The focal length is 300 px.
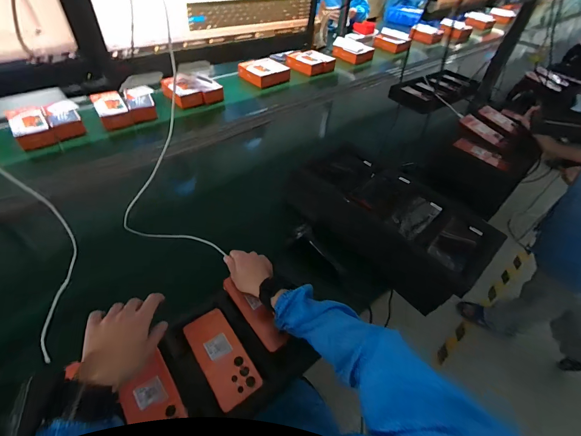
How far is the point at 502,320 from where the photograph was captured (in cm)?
127.8

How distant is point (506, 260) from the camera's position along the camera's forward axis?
5.704 ft

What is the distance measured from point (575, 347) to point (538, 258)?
0.389 meters

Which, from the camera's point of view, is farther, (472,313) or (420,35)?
(420,35)

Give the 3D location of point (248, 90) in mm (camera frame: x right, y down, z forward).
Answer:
(-222, -671, 1565)

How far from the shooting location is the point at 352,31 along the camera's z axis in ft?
7.573

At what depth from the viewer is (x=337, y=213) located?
2.649 ft

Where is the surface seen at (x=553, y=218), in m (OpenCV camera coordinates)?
(1.015, 0.002, 1.142)

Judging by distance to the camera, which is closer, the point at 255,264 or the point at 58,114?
the point at 255,264

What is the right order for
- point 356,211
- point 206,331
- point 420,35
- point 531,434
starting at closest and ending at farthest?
point 206,331 < point 356,211 < point 531,434 < point 420,35

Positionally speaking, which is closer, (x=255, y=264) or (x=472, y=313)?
(x=255, y=264)

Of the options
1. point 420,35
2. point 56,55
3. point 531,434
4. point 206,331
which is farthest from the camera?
point 420,35

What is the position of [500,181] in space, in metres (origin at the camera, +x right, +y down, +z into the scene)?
(0.665, -0.116, 0.938)

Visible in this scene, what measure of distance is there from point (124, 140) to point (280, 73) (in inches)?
32.62

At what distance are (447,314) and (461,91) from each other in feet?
3.437

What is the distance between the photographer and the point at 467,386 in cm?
136.4

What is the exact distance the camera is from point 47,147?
3.554 feet

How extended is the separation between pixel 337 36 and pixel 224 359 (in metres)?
2.037

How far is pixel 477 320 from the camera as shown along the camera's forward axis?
1330 millimetres

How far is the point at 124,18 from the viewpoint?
37.7 cm

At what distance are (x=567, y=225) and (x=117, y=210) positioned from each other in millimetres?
1753

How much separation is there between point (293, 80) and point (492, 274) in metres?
1.478

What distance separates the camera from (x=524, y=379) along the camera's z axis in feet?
4.027
